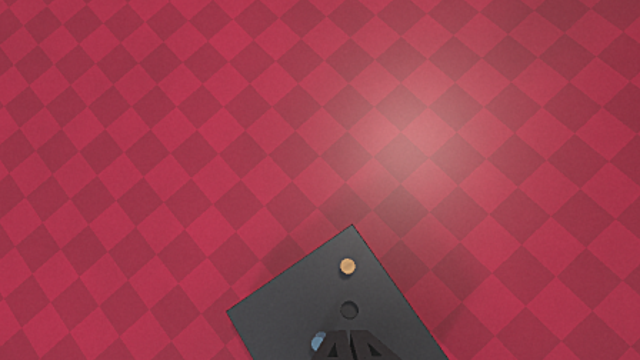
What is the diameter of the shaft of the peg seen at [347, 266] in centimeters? 0.6
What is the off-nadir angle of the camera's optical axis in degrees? 14
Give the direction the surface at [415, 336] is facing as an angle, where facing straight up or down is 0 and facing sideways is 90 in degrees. 0
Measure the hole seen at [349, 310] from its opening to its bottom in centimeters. 0.5
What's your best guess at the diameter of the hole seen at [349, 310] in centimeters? 0.8
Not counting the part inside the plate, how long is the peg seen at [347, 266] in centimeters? 0.8
